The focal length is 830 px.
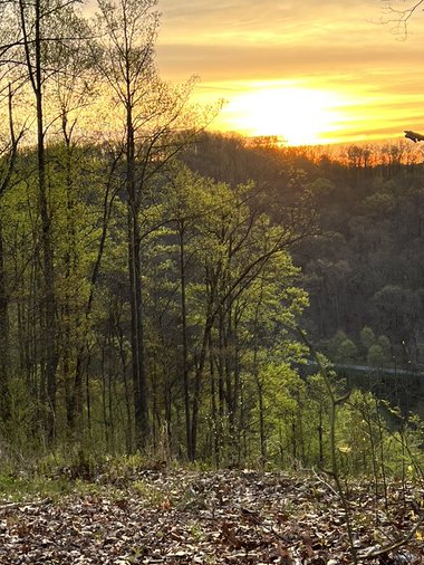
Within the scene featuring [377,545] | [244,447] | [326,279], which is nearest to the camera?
[377,545]

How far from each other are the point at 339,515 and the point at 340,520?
65 cm

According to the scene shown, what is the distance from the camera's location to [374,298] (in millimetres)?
74499

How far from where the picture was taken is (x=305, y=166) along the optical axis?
109 ft

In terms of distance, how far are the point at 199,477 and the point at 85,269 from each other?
41.5ft

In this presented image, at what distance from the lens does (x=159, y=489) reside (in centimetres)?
939

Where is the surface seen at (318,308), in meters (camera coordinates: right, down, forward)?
(9.14, 2.16, 74.72)

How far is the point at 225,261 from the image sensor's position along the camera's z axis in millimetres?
26552

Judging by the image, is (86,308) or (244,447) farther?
(86,308)

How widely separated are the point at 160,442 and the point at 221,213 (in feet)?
46.4

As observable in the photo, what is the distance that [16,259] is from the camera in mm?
23840

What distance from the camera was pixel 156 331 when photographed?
2990cm

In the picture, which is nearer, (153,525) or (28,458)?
(153,525)

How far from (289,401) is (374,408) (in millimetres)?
28556

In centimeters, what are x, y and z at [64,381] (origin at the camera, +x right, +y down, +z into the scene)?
(-383, 253, 2142)

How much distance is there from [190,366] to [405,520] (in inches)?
836

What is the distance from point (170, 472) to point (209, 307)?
15.9m

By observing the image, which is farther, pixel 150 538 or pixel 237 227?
pixel 237 227

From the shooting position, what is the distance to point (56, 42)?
18.7 meters

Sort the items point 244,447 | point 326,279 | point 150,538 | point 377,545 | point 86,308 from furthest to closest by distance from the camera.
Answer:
1. point 326,279
2. point 86,308
3. point 244,447
4. point 150,538
5. point 377,545

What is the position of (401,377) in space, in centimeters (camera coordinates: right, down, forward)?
(910, 456, 4247)

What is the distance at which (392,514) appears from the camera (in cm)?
687

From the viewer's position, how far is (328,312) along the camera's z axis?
246 feet
